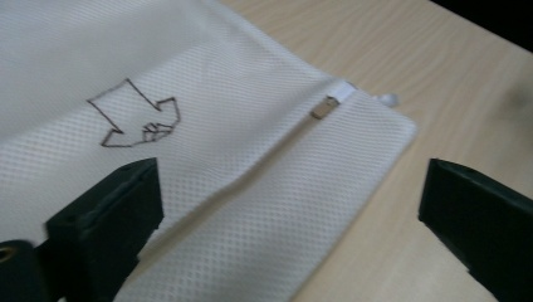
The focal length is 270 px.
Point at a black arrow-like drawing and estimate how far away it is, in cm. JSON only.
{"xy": [143, 120], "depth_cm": 20.7}
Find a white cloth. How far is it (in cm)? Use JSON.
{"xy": [238, 91], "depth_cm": 23.6}
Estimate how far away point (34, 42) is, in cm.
23.7
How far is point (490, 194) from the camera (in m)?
0.068
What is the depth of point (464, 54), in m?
0.309
